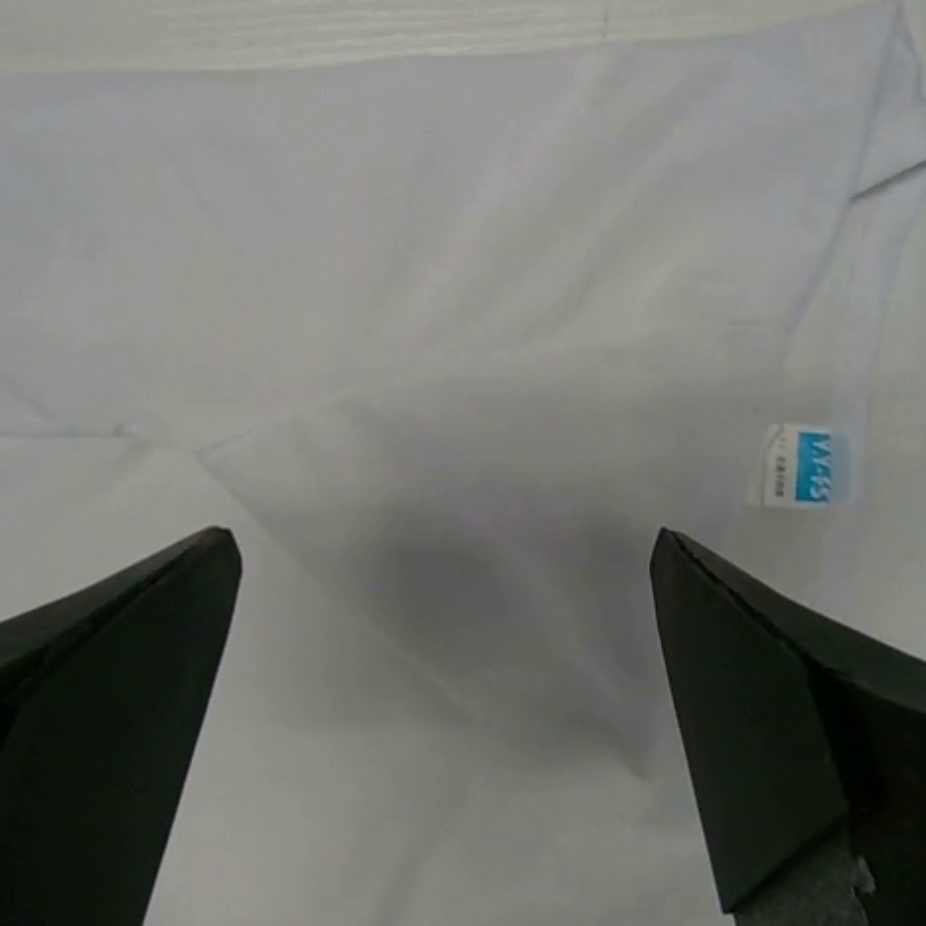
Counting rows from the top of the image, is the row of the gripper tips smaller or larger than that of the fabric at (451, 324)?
larger

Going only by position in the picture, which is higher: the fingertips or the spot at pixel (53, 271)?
the spot at pixel (53, 271)

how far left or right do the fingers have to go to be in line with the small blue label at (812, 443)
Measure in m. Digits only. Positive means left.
-0.106

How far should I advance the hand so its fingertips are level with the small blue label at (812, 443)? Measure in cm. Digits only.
7.0

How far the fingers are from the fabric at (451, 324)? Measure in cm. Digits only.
10.1

